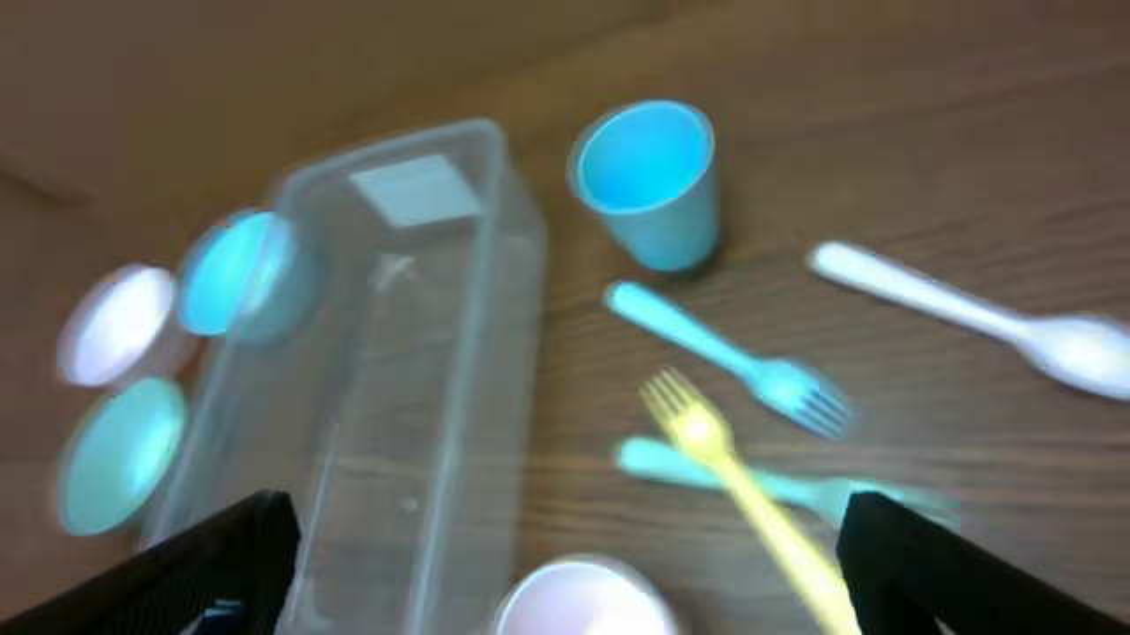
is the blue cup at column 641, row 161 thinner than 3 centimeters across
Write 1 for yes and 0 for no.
0
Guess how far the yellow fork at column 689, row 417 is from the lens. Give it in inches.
Around 12.1 inches.
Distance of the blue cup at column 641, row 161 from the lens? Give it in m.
Roughly 0.343 meters from the viewpoint.
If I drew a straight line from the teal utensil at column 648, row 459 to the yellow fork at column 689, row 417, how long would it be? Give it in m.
~0.032 meters
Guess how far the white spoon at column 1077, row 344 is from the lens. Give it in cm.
Around 25.7 centimeters.
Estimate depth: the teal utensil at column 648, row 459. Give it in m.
The depth is 0.313 meters.
